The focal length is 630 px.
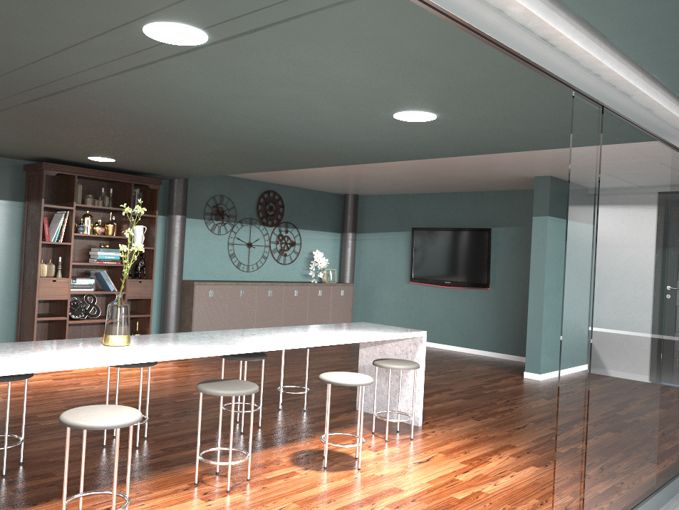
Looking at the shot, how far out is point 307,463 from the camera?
3.69m

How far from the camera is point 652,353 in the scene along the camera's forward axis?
3.19 m

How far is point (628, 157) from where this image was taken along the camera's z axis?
2.83m

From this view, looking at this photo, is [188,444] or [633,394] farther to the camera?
[188,444]

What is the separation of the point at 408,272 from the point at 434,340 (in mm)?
1073

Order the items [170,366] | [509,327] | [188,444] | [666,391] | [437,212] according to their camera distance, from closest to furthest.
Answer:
[666,391]
[188,444]
[170,366]
[509,327]
[437,212]

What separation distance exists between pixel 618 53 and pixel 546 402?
13.2ft

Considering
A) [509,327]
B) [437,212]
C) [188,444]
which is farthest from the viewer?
[437,212]

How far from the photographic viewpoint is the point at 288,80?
2993 millimetres

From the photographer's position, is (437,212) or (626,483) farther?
(437,212)

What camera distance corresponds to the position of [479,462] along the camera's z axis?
3.89 m

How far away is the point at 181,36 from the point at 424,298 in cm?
721

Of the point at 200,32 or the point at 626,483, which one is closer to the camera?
the point at 200,32

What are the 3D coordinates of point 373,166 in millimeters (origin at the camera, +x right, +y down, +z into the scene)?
(374, -968, 6919)

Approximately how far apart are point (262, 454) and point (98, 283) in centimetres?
405

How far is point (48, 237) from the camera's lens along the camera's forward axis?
20.7 ft

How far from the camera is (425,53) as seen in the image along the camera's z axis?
2514 millimetres

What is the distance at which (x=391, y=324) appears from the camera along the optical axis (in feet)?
31.5

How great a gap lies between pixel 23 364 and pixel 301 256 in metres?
6.99

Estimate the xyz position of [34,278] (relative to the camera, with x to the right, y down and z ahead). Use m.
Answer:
(-3.02, 0.23, 6.21)

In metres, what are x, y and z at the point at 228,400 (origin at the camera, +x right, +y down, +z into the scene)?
(-0.90, 1.18, 5.13)

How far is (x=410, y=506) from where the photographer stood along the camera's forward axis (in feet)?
10.3

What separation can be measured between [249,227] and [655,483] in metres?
6.36
